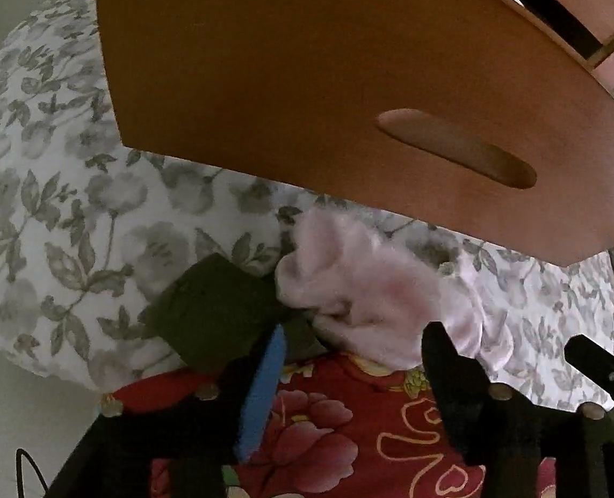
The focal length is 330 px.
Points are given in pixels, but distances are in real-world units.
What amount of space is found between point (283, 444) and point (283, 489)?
0.075ft

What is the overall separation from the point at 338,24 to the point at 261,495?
19.1 cm

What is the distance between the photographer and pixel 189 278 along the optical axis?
0.768ft

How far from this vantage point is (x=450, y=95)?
11.5 centimetres

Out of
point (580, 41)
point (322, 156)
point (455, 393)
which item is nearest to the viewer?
point (455, 393)

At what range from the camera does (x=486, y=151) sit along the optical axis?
140mm

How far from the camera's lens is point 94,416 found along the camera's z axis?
20.9 centimetres

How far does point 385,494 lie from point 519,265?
38.3 cm

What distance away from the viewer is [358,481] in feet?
0.40

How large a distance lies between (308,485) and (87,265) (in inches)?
9.94

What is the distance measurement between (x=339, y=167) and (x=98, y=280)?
8.96 inches

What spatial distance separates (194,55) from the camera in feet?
0.37

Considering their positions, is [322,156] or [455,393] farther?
[322,156]

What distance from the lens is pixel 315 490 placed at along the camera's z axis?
117mm

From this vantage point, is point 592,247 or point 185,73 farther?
point 592,247

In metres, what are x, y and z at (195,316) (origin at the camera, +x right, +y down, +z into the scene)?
(-0.079, 0.047, 0.219)

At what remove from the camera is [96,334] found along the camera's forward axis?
9.16 inches

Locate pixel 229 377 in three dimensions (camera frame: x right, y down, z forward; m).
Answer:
(-0.023, 0.036, 0.087)

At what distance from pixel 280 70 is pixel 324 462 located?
17.0 centimetres

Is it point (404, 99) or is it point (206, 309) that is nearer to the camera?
point (404, 99)

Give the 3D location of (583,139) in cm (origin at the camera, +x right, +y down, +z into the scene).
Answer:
(13.3, -5.4, 11.2)

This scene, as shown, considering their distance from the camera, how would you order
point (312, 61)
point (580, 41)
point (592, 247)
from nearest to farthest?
point (312, 61), point (592, 247), point (580, 41)

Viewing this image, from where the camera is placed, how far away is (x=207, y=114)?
0.15 m
